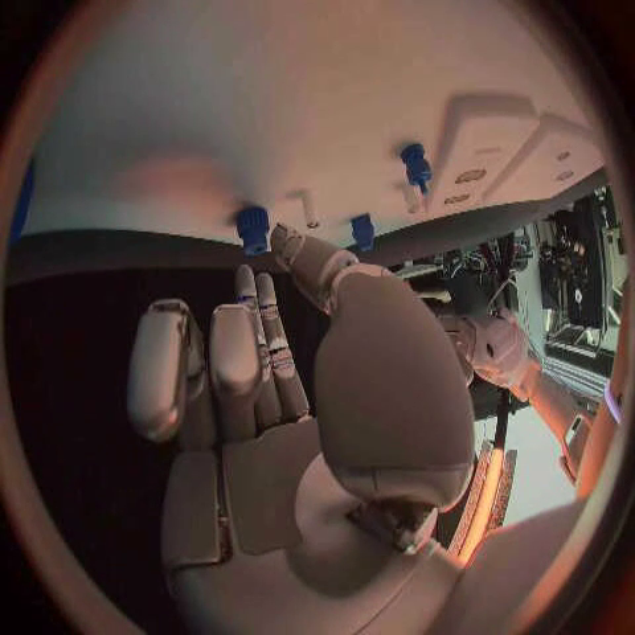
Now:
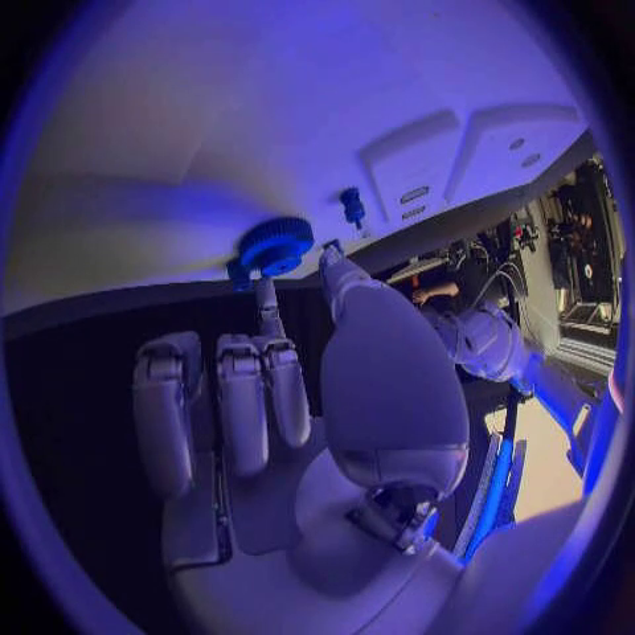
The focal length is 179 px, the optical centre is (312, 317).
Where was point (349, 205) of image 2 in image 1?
[414, 163]
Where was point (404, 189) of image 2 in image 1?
[467, 166]
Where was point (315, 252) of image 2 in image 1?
[341, 225]
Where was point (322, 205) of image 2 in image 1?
[381, 156]
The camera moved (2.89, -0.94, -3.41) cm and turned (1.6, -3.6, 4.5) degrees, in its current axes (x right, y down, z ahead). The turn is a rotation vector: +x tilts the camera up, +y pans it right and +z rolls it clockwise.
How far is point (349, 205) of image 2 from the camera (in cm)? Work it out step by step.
In image 1: (414, 163)
Lens distortion: too large to triangulate
Depth by eye ≈ 10.1 cm
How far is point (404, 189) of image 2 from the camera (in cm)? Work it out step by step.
In image 1: (467, 166)
Lens distortion: too large to triangulate
Depth by eye ≈ 9.7 cm
